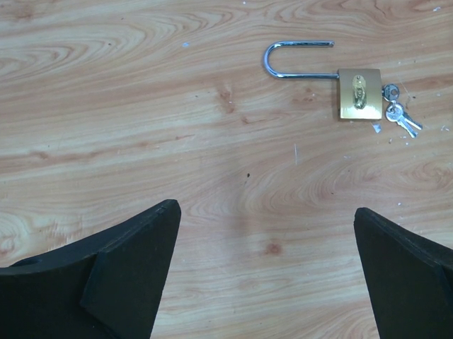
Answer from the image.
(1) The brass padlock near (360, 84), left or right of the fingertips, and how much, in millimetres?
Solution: right: 96 millimetres
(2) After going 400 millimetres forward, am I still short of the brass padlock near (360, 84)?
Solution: no
